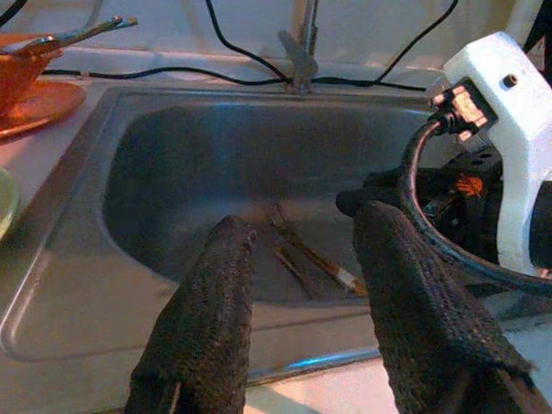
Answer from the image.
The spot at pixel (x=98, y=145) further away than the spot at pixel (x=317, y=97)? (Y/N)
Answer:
N
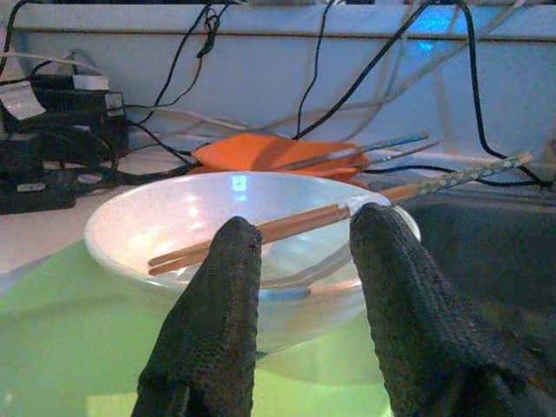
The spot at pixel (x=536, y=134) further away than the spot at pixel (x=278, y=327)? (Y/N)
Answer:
Y
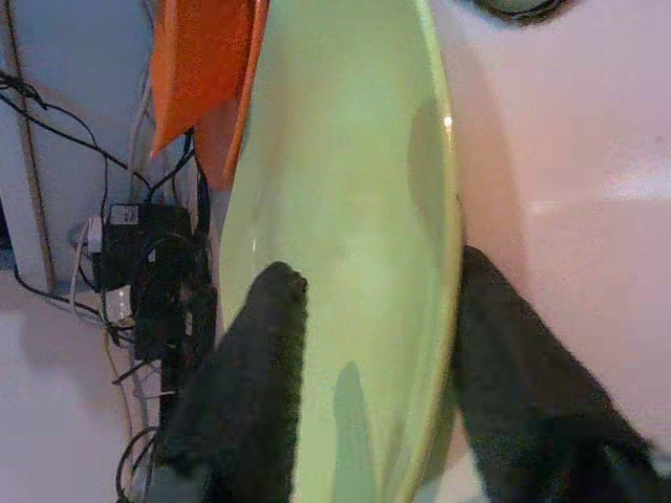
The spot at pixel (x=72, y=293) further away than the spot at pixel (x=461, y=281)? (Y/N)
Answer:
Y
